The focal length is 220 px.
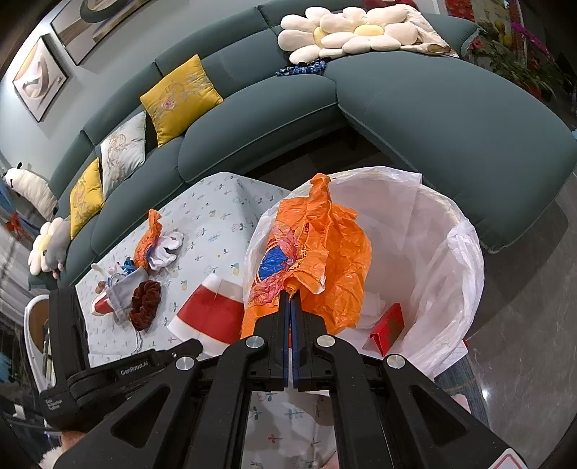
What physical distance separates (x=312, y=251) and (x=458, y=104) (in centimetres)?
59.8

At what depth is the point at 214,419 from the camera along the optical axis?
4.4cm

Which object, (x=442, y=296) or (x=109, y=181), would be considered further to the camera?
(x=109, y=181)

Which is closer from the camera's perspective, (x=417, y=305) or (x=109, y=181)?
(x=417, y=305)

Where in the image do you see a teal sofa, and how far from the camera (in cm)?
[432,115], 38.7 cm

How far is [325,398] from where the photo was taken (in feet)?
0.732

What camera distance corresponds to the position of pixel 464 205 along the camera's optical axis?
0.328m

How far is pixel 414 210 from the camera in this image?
0.258 meters

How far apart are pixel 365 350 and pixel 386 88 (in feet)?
2.225

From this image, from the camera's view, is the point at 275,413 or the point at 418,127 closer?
the point at 275,413

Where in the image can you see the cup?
(213, 314)

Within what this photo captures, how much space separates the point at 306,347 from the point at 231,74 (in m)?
1.347

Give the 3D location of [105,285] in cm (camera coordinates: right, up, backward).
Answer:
(-40.8, -9.6, -36.3)

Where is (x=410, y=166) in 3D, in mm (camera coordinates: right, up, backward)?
(287, 181, -458)

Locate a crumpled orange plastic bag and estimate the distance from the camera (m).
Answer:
(317, 245), 0.148 m

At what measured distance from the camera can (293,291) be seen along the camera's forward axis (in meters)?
0.123

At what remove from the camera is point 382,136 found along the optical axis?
527mm

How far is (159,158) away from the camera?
0.882 metres

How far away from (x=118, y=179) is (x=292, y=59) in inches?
45.32

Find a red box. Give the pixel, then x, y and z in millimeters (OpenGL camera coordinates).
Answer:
(388,328), at (159, -139, -318)

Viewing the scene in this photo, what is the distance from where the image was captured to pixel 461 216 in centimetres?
19.0
